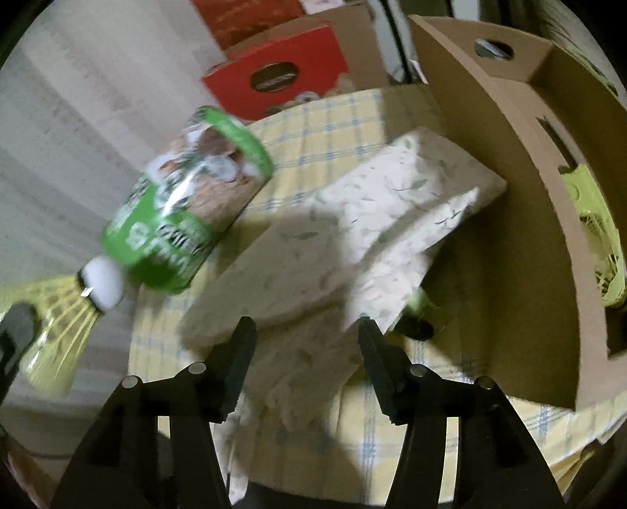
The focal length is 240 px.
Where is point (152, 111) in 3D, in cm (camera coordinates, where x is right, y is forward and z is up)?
(-25.7, 28.1, 24.7)

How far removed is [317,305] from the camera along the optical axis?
5.32 inches

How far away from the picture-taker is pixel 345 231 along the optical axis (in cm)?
14.6

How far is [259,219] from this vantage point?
0.20 meters

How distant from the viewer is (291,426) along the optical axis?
0.12 m

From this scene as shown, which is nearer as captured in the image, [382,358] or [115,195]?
[382,358]

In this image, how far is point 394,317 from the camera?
0.12m

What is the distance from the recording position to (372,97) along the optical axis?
21.5 cm

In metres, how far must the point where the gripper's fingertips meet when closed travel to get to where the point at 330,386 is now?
0.04

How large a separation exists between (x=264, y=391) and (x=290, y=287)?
0.07 meters

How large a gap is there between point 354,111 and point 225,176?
15.3 centimetres

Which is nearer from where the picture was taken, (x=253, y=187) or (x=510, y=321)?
(x=510, y=321)

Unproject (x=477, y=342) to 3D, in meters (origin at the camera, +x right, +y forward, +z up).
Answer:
(0.093, 0.103, -0.045)

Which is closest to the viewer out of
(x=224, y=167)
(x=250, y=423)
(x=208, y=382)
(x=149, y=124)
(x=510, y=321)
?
(x=208, y=382)

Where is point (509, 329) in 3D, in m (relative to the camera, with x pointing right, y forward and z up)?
(0.110, 0.093, -0.038)

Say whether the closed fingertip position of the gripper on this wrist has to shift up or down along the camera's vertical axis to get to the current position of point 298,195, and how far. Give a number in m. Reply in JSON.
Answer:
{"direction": "up", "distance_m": 0.089}

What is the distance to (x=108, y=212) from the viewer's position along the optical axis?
0.31 metres

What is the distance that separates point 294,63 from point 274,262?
475mm

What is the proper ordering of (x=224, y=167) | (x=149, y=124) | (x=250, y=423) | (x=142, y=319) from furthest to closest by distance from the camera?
(x=149, y=124) → (x=142, y=319) → (x=224, y=167) → (x=250, y=423)

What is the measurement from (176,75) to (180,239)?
14.52 inches

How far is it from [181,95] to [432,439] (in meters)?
0.52

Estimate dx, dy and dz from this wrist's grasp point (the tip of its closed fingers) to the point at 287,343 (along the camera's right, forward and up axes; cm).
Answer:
(-1.3, 0.9, -1.3)

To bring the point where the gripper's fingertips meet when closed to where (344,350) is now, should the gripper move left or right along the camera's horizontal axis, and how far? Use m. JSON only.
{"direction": "right", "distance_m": 0.019}

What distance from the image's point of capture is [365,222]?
0.469ft

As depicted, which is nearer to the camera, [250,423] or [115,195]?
[250,423]

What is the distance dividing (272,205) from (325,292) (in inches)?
3.86

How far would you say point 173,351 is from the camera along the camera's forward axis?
7.10 inches
